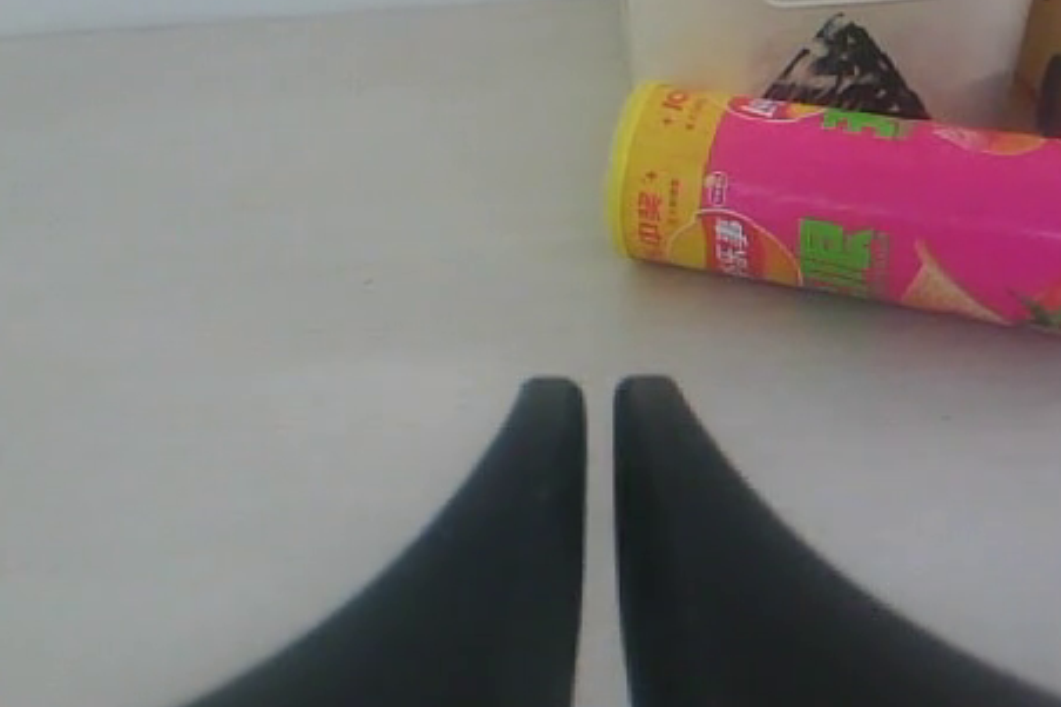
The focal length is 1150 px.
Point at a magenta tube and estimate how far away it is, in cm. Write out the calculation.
Position in the image: (937, 221)
Edge pixels: (923, 308), (947, 128)
Span in pixels = √((947 − 923)² + (308 − 128)²) = 182 px
Physical span ≈ 6.2 cm
Depth = focal length × physical span / span in pixels = 1150 × 6.2 / 182 = 39.2 cm
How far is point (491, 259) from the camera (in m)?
0.468
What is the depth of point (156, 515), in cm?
36.1
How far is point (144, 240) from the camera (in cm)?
49.3
